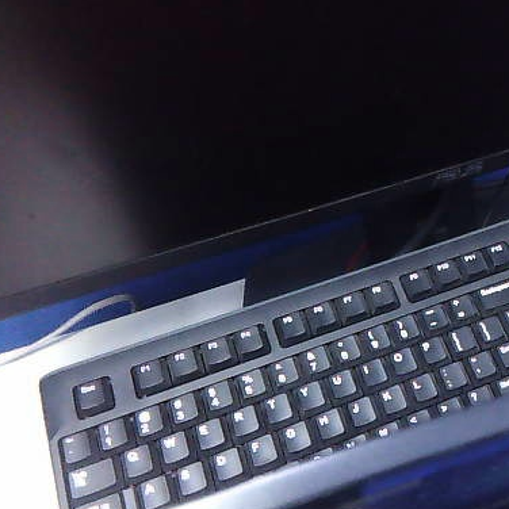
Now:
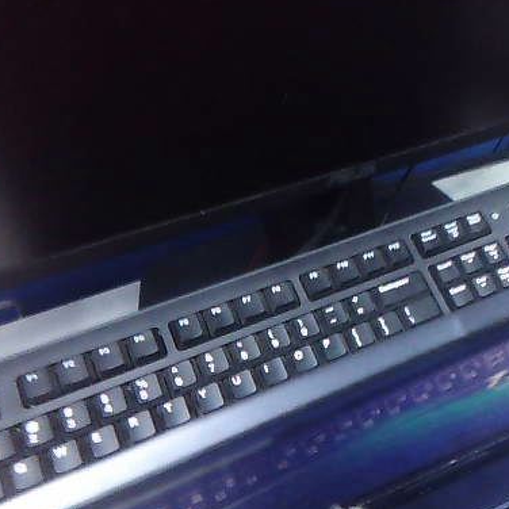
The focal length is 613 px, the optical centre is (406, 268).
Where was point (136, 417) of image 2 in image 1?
[241, 412]
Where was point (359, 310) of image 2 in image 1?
[460, 314]
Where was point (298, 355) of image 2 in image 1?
[397, 357]
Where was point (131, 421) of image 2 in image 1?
[237, 415]
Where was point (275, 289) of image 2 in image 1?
[375, 289]
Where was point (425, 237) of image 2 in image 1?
out of view
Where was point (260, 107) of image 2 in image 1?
[370, 103]
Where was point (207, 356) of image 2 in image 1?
[309, 355]
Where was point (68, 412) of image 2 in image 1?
[177, 403]
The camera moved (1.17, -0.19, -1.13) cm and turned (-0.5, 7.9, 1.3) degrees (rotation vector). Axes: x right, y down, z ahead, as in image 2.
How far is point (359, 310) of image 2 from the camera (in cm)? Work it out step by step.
Same point in image 1: (460, 314)
Lens distortion: small
Without the rotation = (460, 314) rotated by (0.5, -7.9, -1.3) degrees = (376, 308)
Shift in x = 376 - 359 = 17 px
Pixels from centre = 376 - 406 = -30 px
Depth = (focal length × move right - pixels from centre × move ahead) / shift = (613 × 1.17 - (-30) × (-1.13)) / 17 = (717.21 - 33.9) / 17 = 683.31 / 17 = 40.2 cm
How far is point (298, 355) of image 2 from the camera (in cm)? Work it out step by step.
Same point in image 1: (397, 357)
Lens distortion: small
Without the rotation = (397, 357) rotated by (0.5, -7.9, -1.3) degrees = (314, 354)
Shift in x = 314 - 298 = 16 px
Pixels from centre = 314 - 406 = -92 px
Depth = (focal length × move right - pixels from centre × move ahead) / shift = (613 × 1.17 - (-92) × (-1.13)) / 16 = (717.21 - 103.96) / 16 = 613.25 / 16 = 38.3 cm
